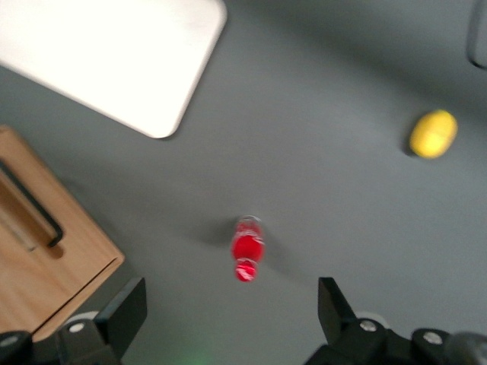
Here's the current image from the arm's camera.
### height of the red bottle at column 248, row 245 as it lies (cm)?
about 18.7 cm

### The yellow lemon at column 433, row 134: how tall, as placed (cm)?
about 5.0 cm

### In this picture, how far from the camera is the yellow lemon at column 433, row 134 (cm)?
about 50.5 cm

